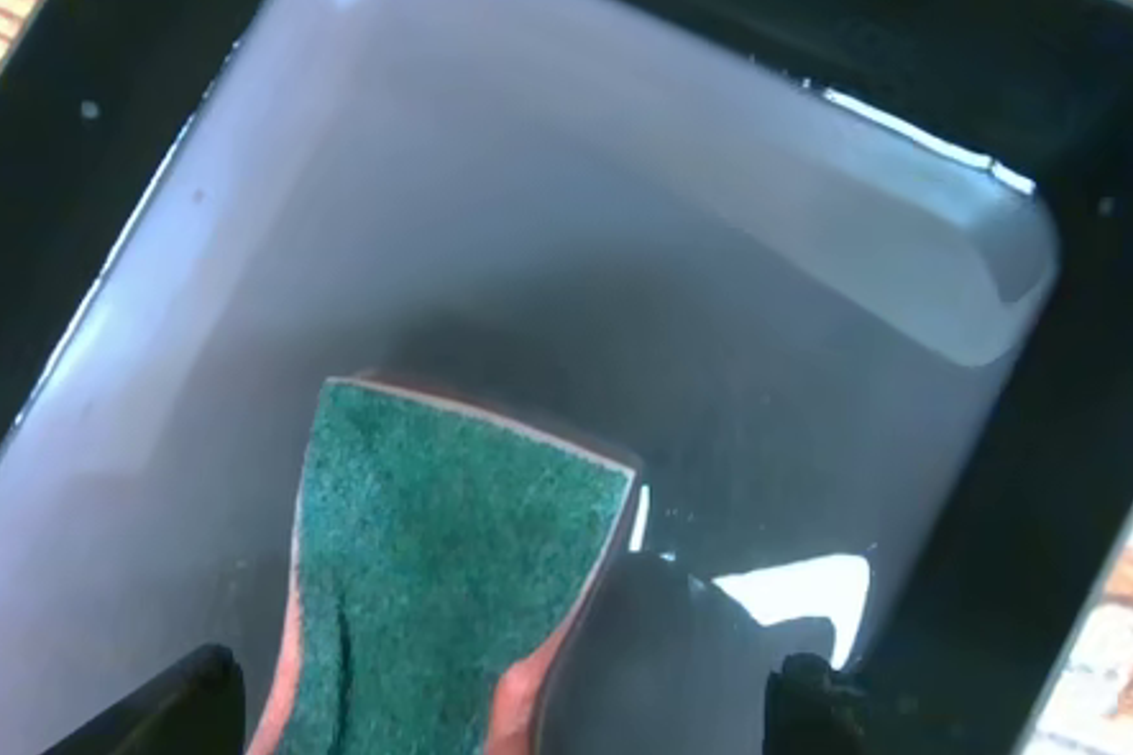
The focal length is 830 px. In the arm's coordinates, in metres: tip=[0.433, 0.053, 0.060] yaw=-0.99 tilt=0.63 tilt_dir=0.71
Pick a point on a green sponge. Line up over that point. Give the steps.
Green sponge: pixel (461, 510)
Going straight down, the gripper lands at: (522, 652)
Offset right in the picture ~ -0.010 m
Offset up in the picture ~ 0.022 m
Picture right, in the arm's axes = (cos(yaw), sin(yaw)) = (cos(-0.99), sin(-0.99)) = (0.549, -0.836)
Picture up, in the arm's axes = (-sin(yaw), cos(yaw)) = (0.836, 0.549)
Move = offset right * picture right + offset up * picture up = -0.010 * (0.549, -0.836) + 0.022 * (0.836, 0.549) = (0.013, 0.020) m
Goal = tip + move = (0.433, 0.053) + (0.013, 0.020) = (0.446, 0.073) m
Length of the move = sqrt(0.013**2 + 0.020**2) = 0.024 m
Lined up before moving (within 0.02 m)? 0.024 >= 0.02, so no
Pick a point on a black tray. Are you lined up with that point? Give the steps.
Black tray: pixel (1019, 62)
Going straight down, the gripper lands at: (522, 652)
Offset right in the picture ~ 0.083 m
Offset up in the picture ~ 0.096 m
Picture right, in the arm's axes = (cos(yaw), sin(yaw)) = (cos(-0.99), sin(-0.99)) = (0.549, -0.836)
Picture up, in the arm's axes = (-sin(yaw), cos(yaw)) = (0.836, 0.549)
Move = offset right * picture right + offset up * picture up = 0.083 * (0.549, -0.836) + 0.096 * (0.836, 0.549) = (0.126, -0.017) m
Goal = tip + move = (0.433, 0.053) + (0.126, -0.017) = (0.559, 0.036) m
Length of the move = sqrt(0.126**2 + (-0.017)**2) = 0.127 m
Lined up (within 0.02 m)? 0.127 >= 0.02, so no
